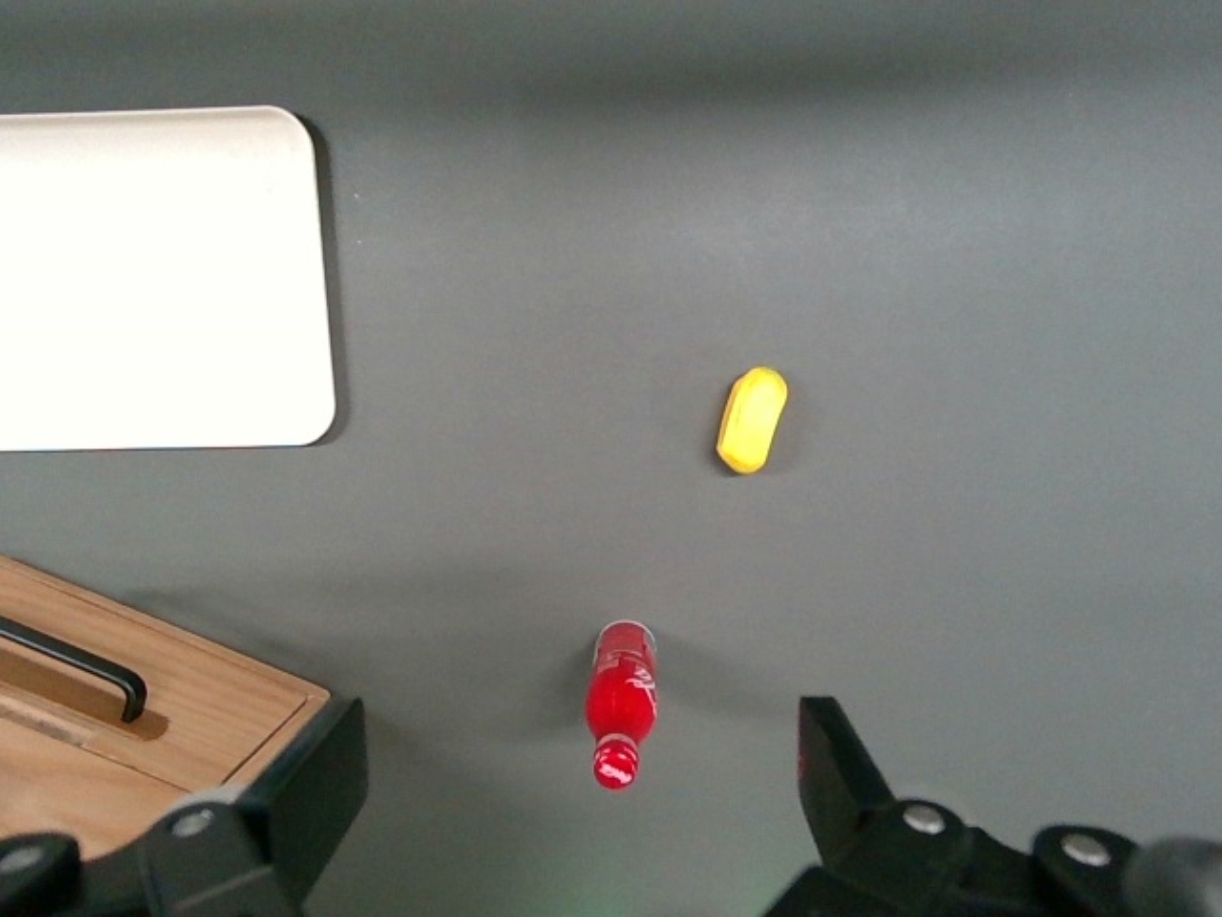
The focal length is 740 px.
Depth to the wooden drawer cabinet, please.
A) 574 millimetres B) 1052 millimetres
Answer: A
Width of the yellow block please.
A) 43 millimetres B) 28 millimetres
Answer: A
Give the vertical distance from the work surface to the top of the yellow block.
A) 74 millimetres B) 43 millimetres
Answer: B
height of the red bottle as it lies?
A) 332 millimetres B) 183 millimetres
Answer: B
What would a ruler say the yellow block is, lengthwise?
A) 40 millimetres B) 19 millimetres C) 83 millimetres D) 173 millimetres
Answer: C
